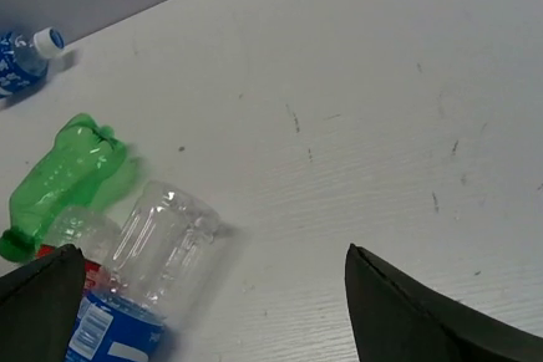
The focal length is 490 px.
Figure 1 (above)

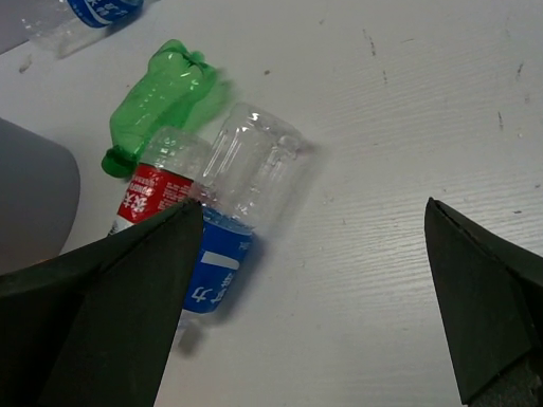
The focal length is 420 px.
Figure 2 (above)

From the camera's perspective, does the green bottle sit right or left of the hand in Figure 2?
Left.

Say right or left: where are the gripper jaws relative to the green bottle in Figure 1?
Right.

